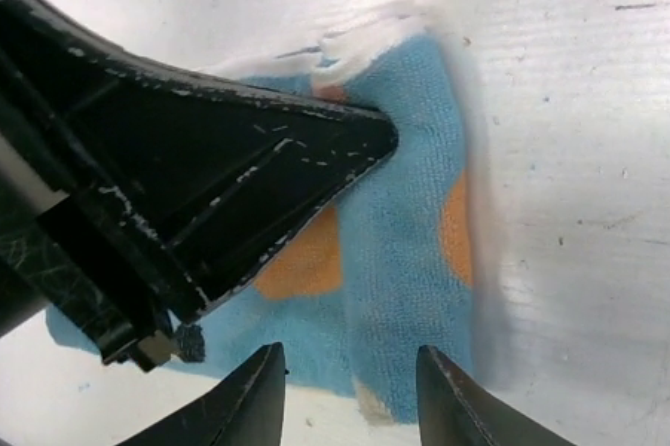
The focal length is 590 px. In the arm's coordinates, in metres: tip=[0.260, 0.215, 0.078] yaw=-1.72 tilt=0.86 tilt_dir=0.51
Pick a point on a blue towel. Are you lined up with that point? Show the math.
Blue towel: at (370, 286)
Going straight down, the gripper lands at: (432, 319)
Gap right in the image ≈ -0.020 m
Gap up in the image ≈ 0.009 m
Image right, in the arm's axes = (cos(yaw), sin(yaw)) = (cos(-1.72), sin(-1.72)) = (-0.149, -0.989)
Image up, in the arm's axes = (-sin(yaw), cos(yaw)) = (0.989, -0.149)
Move = gap right × image right + gap up × image up = -0.020 × (-0.149, -0.989) + 0.009 × (0.989, -0.149) = (0.012, 0.018) m
New position = tip + move = (0.260, 0.215) + (0.012, 0.018) = (0.272, 0.233) m
Distance to move = √(0.012² + 0.018²) = 0.022 m
Lined up (within 0.02 m)? 0.022 ≥ 0.02, so no
